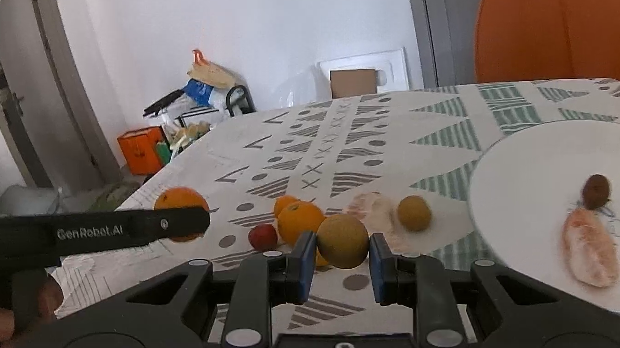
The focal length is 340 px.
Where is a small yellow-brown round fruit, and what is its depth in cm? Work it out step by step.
Location: (341, 234)
Opposite edges: (342, 214), (342, 268)
Apparent size = 268 - 214 = 54 px
Real size ≈ 2.2 cm
Depth = focal length × real size / apparent size = 340 × 2.2 / 54 = 13.9 cm
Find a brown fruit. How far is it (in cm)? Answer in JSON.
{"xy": [596, 190], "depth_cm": 20.6}
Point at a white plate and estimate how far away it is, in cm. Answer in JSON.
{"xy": [527, 182], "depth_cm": 24.8}
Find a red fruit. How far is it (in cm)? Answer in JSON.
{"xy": [265, 238], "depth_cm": 27.0}
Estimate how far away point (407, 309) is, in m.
0.20
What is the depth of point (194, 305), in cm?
7.0
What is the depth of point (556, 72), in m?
0.63
